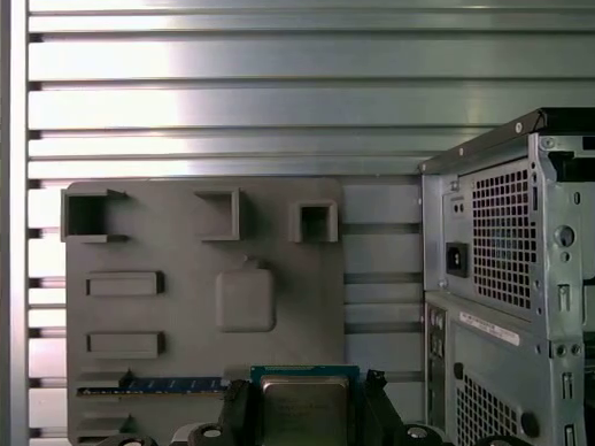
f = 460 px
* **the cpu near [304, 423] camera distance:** 0.14 metres.
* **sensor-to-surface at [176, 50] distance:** 0.37 metres.
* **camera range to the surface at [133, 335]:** 0.34 metres.
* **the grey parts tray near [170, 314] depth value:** 0.35 metres.
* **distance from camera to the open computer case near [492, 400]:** 0.25 metres.
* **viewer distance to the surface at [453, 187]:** 0.33 metres.
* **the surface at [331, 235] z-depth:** 0.33 metres.
